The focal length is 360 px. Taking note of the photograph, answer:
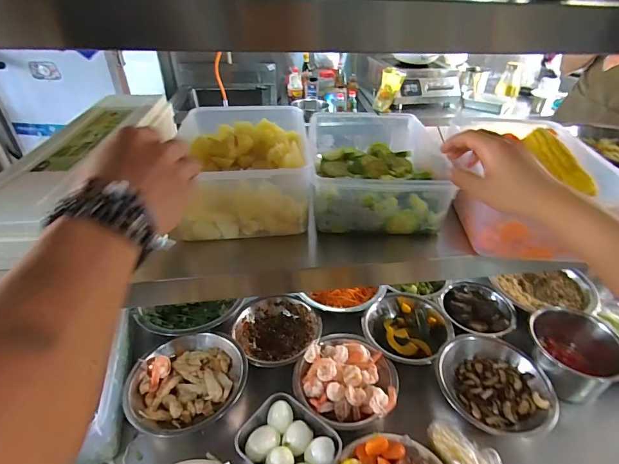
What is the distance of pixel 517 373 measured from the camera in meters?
0.609

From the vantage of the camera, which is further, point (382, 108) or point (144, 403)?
point (382, 108)

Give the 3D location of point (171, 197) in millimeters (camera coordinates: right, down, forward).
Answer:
(-119, -30, 325)

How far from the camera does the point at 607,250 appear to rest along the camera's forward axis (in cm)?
27.5

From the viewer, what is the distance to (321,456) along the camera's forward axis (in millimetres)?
512

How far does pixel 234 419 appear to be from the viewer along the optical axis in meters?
0.633

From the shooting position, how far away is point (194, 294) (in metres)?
0.760

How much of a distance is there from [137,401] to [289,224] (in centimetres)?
37.5

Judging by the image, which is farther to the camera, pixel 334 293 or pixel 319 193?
pixel 334 293

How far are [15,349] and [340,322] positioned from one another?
2.108 feet

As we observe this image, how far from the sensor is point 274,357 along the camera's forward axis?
0.685 meters

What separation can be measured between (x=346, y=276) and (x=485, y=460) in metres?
0.436

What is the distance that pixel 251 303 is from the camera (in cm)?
73.5

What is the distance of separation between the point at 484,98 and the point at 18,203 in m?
2.099

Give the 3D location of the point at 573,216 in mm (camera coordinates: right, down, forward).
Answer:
(224, -13, 292)

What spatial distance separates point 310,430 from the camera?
55.1 cm

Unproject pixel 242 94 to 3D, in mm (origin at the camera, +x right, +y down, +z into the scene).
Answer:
(-381, -796, 2132)

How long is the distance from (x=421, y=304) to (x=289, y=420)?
33.7 centimetres

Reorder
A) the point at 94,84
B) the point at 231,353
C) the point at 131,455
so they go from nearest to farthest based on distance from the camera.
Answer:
the point at 131,455 → the point at 231,353 → the point at 94,84

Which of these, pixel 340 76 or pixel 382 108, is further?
pixel 340 76

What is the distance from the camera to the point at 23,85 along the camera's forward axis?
175.6 centimetres

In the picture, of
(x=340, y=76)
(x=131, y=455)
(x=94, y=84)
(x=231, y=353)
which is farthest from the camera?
(x=340, y=76)

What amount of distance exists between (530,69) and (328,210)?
2428 millimetres
